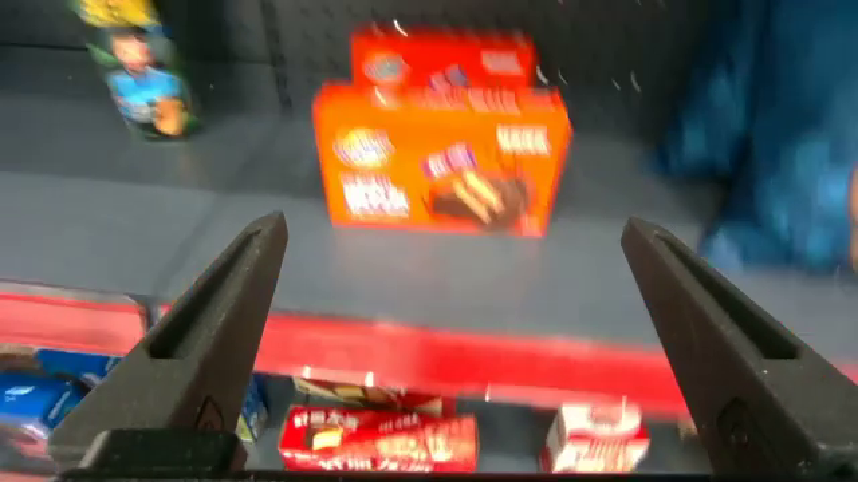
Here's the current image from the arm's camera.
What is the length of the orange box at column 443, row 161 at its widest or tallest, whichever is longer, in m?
0.178m
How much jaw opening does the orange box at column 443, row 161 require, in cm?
10.9cm
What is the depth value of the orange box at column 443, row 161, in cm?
32.2cm
